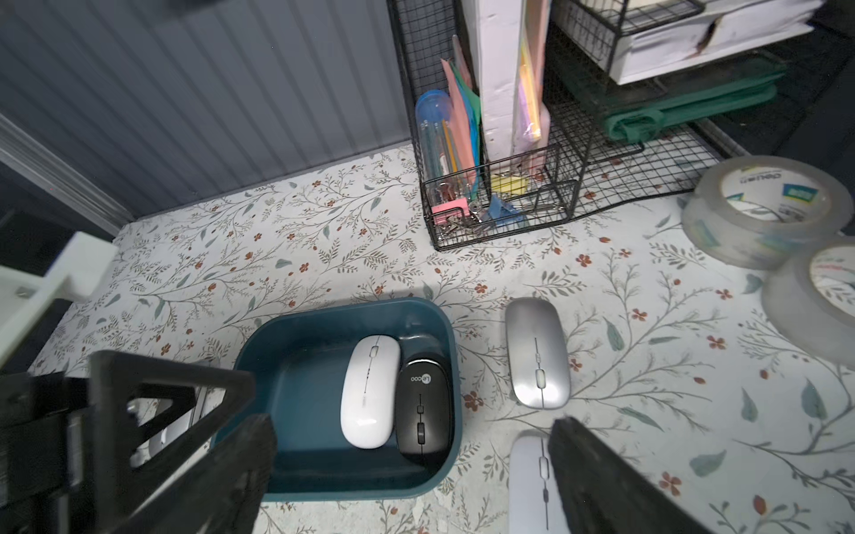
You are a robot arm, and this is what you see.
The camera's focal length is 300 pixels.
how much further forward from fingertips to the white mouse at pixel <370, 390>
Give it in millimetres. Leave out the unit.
159

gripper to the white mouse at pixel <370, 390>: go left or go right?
left

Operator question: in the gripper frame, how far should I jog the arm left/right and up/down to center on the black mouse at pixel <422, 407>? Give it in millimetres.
right: 6 / down: 160

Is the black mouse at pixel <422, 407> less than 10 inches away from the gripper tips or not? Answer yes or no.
Yes.

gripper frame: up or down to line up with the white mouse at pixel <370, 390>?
down

